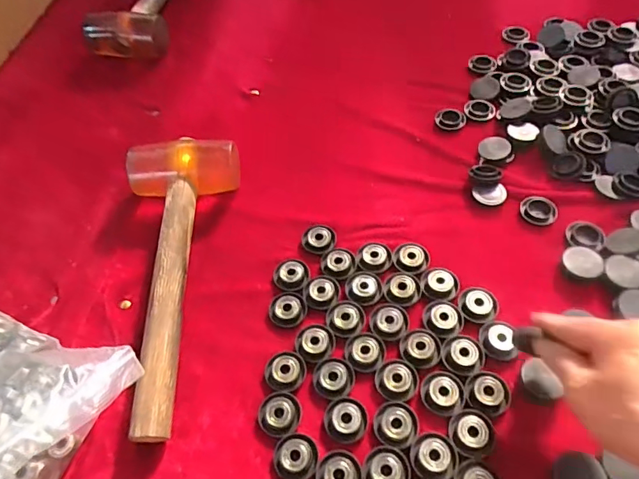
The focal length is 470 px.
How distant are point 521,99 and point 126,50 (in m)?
0.508

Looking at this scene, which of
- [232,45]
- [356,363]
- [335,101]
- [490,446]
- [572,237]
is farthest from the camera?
[232,45]

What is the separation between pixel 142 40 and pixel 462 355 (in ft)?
1.783

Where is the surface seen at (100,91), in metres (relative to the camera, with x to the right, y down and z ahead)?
(-0.278, -0.188, 0.600)

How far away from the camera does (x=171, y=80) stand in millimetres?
606

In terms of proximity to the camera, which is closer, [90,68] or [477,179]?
[477,179]

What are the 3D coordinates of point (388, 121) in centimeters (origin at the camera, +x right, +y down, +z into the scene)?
(8.1, -13.9, 55.4)

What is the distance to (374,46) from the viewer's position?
627 mm

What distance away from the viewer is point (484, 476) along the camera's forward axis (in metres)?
0.330

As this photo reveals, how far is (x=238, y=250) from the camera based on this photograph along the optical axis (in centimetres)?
45.4

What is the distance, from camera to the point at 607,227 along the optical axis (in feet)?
1.461

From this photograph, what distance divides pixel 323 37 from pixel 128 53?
26.2 cm

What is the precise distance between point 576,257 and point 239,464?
32.7cm

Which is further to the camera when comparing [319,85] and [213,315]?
[319,85]

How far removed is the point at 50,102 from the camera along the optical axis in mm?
592

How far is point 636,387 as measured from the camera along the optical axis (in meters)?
0.244

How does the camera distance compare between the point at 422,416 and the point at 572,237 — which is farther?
the point at 572,237

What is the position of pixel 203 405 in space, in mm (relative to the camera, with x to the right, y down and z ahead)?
(-92, 132, 374)

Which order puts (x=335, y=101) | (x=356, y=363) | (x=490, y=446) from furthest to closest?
(x=335, y=101) > (x=356, y=363) > (x=490, y=446)

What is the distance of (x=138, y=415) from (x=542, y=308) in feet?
1.113

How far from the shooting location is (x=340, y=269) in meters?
0.439

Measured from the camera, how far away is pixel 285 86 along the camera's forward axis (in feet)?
1.962

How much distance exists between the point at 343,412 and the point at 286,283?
12.7cm
